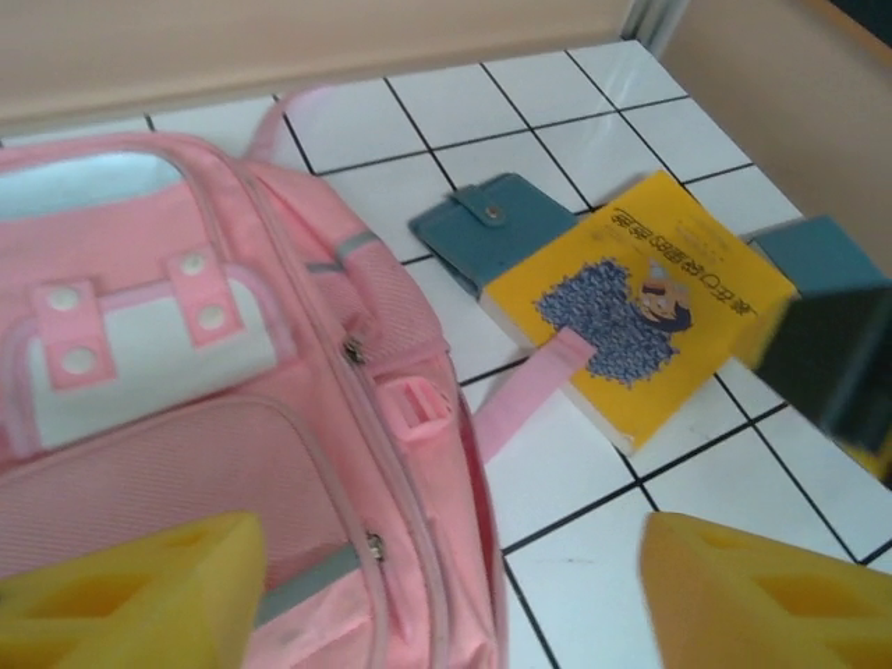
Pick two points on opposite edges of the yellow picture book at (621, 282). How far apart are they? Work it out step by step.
Physical span ~ 14.0 cm
Endpoints: (570, 230), (712, 373)
Apparent span = sqrt((712 - 570)**2 + (373 - 230)**2) = 202 px
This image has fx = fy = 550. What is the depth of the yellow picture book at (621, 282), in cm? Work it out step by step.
Distance = focal length * physical span / apparent span = 550 * 14.0 / 202 = 38.1 cm
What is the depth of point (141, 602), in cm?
6.4
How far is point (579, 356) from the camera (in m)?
0.351
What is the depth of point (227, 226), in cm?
31.1
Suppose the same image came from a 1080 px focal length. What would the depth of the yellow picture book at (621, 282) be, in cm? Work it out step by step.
Distance = focal length * physical span / apparent span = 1080 * 14.0 / 202 = 74.9 cm
